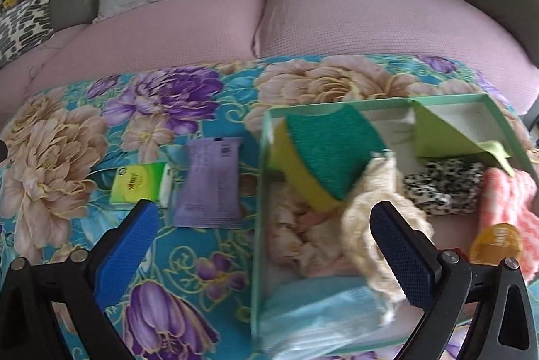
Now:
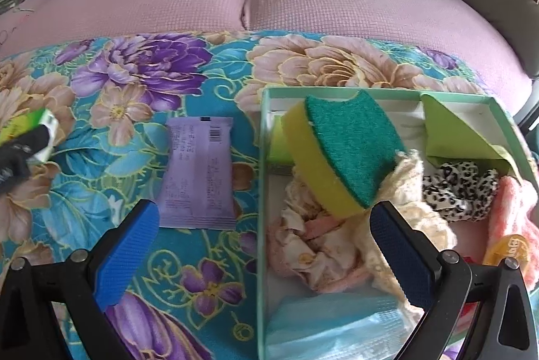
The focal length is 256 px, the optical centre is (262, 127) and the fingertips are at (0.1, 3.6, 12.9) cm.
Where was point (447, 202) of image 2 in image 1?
[426, 196]
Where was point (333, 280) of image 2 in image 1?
[321, 266]
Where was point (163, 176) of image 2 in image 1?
[183, 186]
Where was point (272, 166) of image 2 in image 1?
[271, 174]
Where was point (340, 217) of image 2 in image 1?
[321, 211]
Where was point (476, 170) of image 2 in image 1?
[461, 165]
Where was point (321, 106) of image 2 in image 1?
[300, 120]
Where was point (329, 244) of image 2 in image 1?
[316, 235]
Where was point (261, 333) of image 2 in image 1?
[254, 312]
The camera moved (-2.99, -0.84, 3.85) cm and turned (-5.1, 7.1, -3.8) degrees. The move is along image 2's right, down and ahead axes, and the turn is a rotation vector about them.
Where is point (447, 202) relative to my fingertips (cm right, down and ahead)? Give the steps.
Same point in image 1: (426, 196)
Lens distortion: too large to triangulate
Estimated depth ≈ 13.9 cm
Right of the camera ≈ 13.0 cm
Down from the camera ≈ 5.3 cm
Offset = (right, down, depth) - fingertips = (13.0, 5.3, 13.9) - (0.1, 3.6, 12.9) = (12.9, 1.7, 1.0) cm
Between the fingers? no
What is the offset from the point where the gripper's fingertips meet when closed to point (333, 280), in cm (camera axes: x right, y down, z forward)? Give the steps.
Same point in image 1: (321, 266)
Lens distortion: too large to triangulate
Estimated depth ≈ 13.5 cm
Right of the camera ≈ 4.4 cm
Down from the camera ≈ 9.6 cm
Offset = (right, down, depth) - fingertips = (4.4, 9.6, 13.5) - (0.1, 3.6, 12.9) = (4.3, 6.0, 0.6) cm
Between the fingers? no
